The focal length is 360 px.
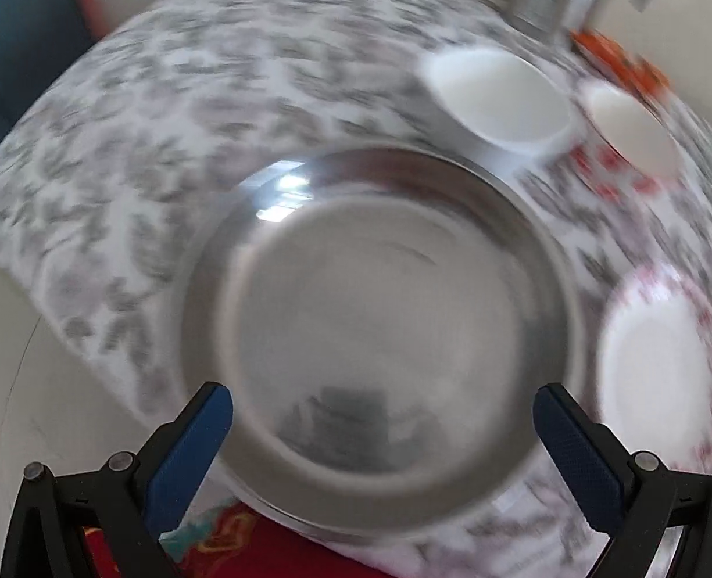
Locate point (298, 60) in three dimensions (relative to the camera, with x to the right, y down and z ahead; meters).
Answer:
(-0.059, -0.221, 0.292)

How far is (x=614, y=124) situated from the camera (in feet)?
0.824

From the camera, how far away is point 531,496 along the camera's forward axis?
174mm

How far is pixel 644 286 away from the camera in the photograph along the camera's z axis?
20.6cm

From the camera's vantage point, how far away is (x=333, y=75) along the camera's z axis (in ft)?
0.931

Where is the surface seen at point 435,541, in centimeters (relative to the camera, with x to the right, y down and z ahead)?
(4.3, 14.6, 16.5)

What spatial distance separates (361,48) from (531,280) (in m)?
0.275

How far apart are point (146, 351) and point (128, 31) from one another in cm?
48.7

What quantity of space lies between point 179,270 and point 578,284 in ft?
0.863

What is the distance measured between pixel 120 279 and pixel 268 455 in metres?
0.160

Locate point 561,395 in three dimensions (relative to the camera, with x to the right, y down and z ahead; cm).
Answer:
(5.9, 3.1, 8.7)

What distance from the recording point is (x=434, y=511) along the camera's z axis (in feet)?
0.504

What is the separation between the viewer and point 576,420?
0.076 metres

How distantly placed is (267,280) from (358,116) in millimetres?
154

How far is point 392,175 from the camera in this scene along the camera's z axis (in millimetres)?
230

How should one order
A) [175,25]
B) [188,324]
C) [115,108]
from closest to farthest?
[188,324], [115,108], [175,25]

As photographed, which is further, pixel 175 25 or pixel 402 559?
pixel 175 25

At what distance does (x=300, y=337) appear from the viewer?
20.8 centimetres

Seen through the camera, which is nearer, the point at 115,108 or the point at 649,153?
the point at 649,153

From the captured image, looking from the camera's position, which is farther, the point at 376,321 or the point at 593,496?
the point at 376,321

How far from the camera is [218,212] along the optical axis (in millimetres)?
205

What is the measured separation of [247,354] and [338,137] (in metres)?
0.172

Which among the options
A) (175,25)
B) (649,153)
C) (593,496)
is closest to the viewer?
(593,496)
